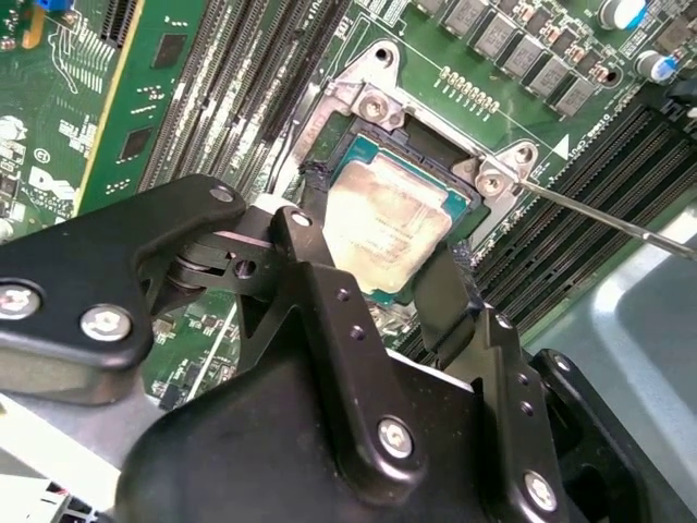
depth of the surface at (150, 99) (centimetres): 12.0
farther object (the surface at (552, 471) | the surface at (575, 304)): surface at (575, 304)
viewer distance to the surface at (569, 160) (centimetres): 14.3
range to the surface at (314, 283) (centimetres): 8.4
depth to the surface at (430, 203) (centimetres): 14.4
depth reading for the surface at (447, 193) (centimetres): 14.3
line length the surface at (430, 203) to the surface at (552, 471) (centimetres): 8.9
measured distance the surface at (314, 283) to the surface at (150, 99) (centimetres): 7.7
